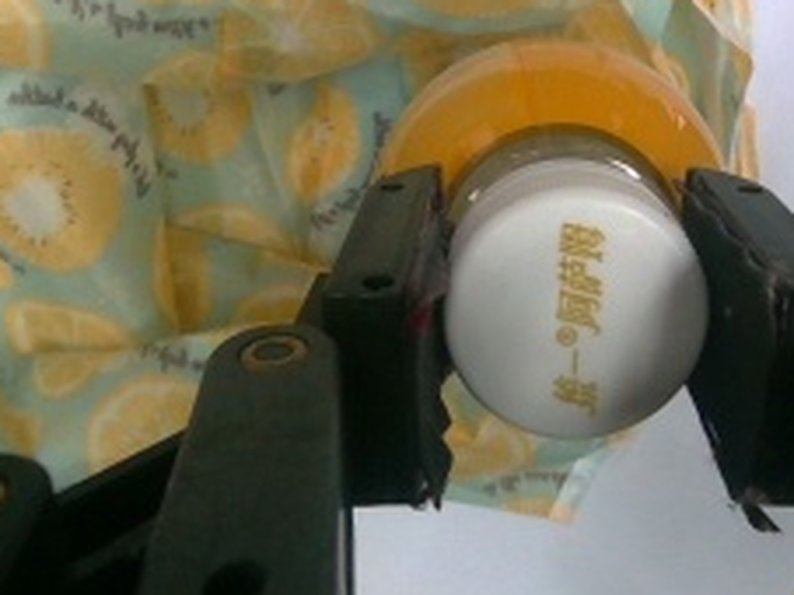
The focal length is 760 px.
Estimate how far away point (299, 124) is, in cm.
27.2
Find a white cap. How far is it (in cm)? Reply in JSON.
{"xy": [578, 302], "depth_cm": 8.8}
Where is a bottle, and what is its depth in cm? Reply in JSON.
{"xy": [561, 138], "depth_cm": 11.4}
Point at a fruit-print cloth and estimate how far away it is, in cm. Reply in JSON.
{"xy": [110, 33], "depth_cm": 19.7}
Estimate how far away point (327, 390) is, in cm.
6.8
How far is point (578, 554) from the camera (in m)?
0.317
